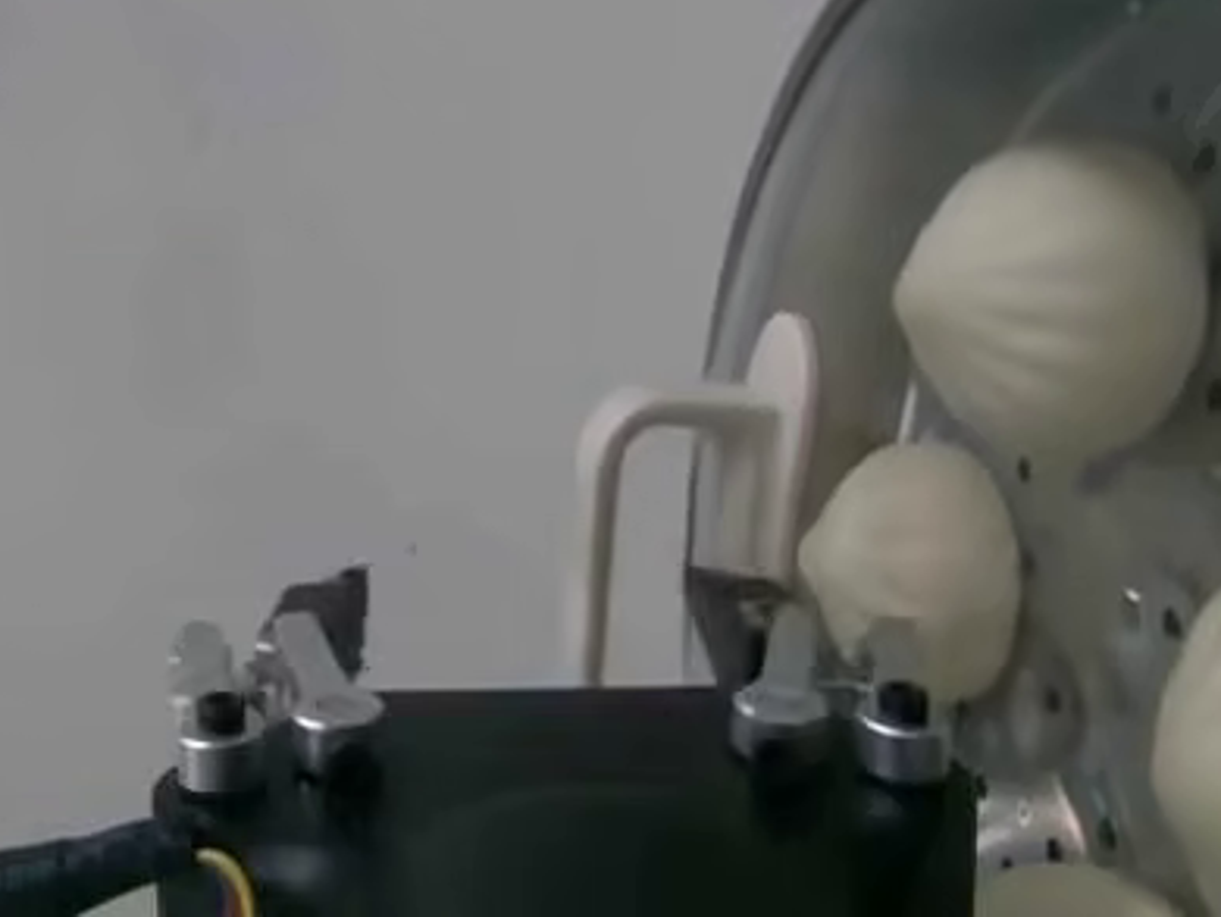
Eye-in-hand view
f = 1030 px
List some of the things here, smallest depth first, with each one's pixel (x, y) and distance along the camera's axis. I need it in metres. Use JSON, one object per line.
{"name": "white steamed bun", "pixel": [1053, 298], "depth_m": 0.227}
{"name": "white steamed bun", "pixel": [922, 536], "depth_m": 0.289}

